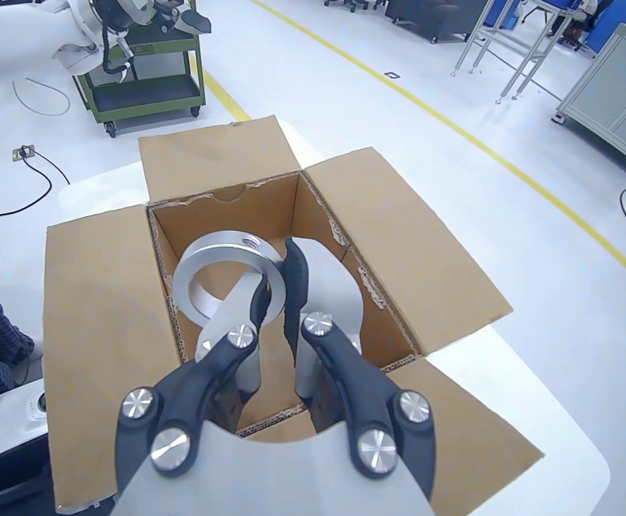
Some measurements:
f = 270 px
(1) i need the depth for pixel 528,123
Answer in m. Answer in JSON.
Solution: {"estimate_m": 2.42}
(2) Camera distance of pixel 267,66 (m)? Answer in JSON.
Solution: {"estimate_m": 2.36}
(3) Pixel 34,427 or pixel 433,287, which one's closer? Answer in JSON.
Solution: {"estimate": "pixel 433,287"}
(4) If I'm looking through this camera, how far away is pixel 517,134 (m)? Answer in JSON.
Solution: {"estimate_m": 2.27}
(5) how far between pixel 433,287 and pixel 267,66
Answer in m. Answer in JSON.
Solution: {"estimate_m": 2.72}
(6) Distance from pixel 555,378 to pixel 34,427 (m)? Answer in JSON.
Solution: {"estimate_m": 1.76}
